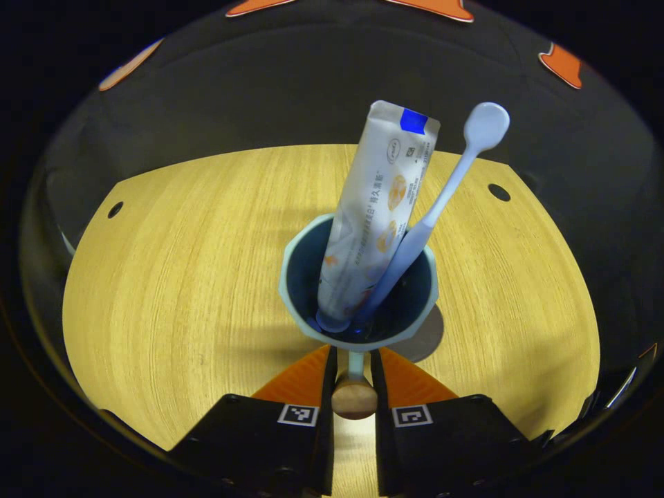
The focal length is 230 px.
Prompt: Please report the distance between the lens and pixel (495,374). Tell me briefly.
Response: I'd estimate 0.150 metres.

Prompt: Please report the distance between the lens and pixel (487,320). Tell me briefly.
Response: I'd estimate 0.188 metres.

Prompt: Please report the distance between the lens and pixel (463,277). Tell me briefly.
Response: I'd estimate 0.219 metres.

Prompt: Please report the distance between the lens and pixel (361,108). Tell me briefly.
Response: I'd estimate 0.311 metres.

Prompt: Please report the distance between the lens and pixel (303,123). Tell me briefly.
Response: I'd estimate 0.341 metres.

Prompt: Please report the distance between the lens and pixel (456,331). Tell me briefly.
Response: I'd estimate 0.184 metres.

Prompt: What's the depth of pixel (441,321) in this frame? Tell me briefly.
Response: Depth: 0.188 metres.

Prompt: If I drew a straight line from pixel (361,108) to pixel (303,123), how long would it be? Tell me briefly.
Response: 0.108 metres

